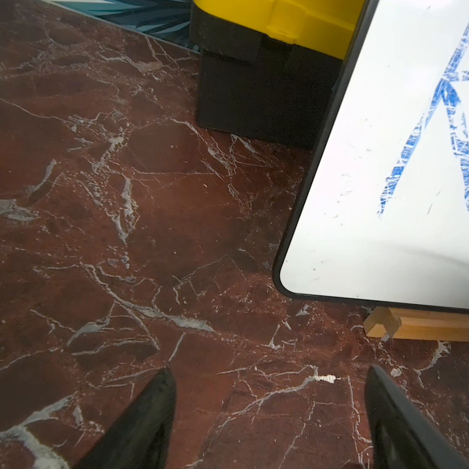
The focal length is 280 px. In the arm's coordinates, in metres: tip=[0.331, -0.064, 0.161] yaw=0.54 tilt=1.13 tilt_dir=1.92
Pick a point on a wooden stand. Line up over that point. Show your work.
Wooden stand: pixel (417, 325)
Going straight down, the gripper lands at: (195, 408)
Gap right in the image ≈ 0.164 m
Gap up in the image ≈ 0.054 m
Image right, in the arm's axes = (cos(yaw), sin(yaw)) = (cos(0.54), sin(0.54)) = (0.858, 0.514)
Image up, in the arm's axes = (-sin(yaw), cos(yaw)) = (-0.514, 0.858)
Move = gap right · image right + gap up · image up = 0.164 · (0.858, 0.514) + 0.054 · (-0.514, 0.858) = (0.113, 0.131) m
New position = tip + move = (0.331, -0.064) + (0.113, 0.131) = (0.444, 0.067) m
Distance to move = √(0.113² + 0.131²) = 0.173 m
Lined up before the move (within 0.02 m)? 0.173 ≥ 0.02, so no
